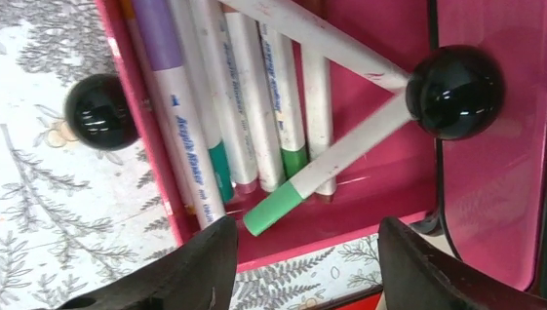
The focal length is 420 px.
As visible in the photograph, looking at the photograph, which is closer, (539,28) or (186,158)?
(539,28)

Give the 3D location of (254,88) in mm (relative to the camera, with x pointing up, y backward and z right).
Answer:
(29, -189, -8)

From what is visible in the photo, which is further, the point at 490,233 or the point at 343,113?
the point at 343,113

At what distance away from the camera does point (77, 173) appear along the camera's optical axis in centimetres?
20.4

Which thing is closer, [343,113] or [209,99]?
[209,99]

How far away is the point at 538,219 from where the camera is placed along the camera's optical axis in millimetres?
132

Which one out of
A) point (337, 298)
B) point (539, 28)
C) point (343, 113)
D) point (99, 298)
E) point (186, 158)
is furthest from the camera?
point (337, 298)

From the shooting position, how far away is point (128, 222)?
220 millimetres

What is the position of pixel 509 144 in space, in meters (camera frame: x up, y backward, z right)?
(0.003, -0.134, 0.079)

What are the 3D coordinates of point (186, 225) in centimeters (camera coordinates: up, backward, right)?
(-3.2, -19.1, -3.8)

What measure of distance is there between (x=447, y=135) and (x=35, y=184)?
0.587ft

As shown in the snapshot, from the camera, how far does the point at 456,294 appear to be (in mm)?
74

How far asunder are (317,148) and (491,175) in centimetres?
8.4

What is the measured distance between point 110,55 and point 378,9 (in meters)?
0.12

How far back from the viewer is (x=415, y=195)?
22.2 cm

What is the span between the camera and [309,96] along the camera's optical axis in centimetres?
19.8

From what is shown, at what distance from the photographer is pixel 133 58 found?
0.17 meters

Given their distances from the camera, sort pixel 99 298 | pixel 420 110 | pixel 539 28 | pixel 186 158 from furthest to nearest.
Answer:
pixel 186 158 → pixel 420 110 → pixel 539 28 → pixel 99 298

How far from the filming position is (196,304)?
9.7 centimetres

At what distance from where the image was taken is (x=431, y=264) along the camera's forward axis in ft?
0.30

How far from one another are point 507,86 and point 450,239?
0.279 feet

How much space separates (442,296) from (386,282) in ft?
0.18
